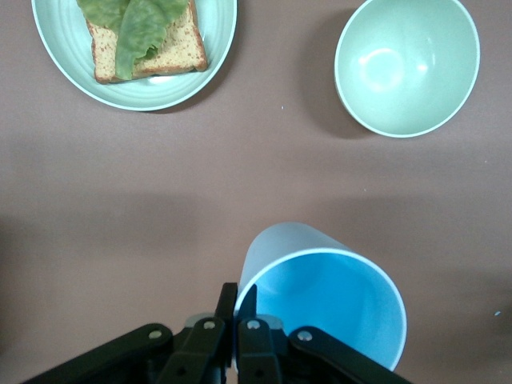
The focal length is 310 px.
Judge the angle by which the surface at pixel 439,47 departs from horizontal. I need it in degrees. 55°
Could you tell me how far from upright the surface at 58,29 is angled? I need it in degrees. 52°
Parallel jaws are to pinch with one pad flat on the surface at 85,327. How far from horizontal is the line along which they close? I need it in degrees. 90°
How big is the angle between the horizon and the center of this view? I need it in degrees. 79°
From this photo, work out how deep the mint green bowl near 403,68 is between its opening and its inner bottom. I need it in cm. 4.6 cm
